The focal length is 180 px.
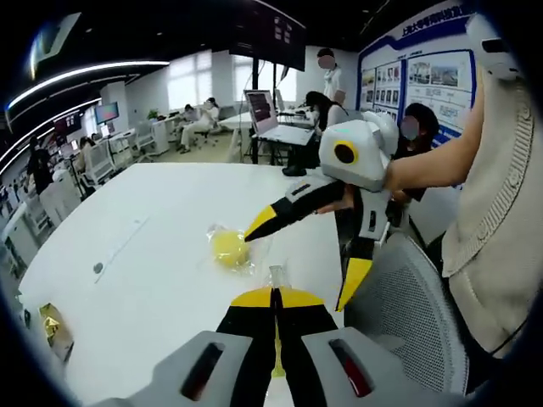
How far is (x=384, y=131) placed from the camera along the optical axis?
0.14 meters

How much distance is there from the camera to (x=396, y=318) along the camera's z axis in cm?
18.9

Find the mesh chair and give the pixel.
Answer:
[407,314]

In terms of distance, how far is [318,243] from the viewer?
1.367 ft

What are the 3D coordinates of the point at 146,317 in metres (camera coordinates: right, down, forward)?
(-0.248, 0.219, 0.225)

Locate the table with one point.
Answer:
(127, 271)

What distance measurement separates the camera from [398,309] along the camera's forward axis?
0.638 feet

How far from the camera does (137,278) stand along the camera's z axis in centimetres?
29.4

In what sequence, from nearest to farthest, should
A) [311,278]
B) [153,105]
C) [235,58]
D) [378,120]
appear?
[378,120], [311,278], [235,58], [153,105]

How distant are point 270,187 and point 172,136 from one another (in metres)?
4.30

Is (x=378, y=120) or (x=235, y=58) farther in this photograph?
(x=235, y=58)

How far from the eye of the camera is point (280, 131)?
3.070 feet

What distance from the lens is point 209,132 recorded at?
380.6cm

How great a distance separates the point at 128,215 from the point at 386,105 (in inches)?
124.52

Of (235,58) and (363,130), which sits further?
(235,58)

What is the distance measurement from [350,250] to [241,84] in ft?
16.41

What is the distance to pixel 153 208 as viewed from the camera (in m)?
0.52

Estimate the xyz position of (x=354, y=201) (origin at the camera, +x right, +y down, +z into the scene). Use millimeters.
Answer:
(94, -3, 199)

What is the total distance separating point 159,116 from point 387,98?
4.88 metres
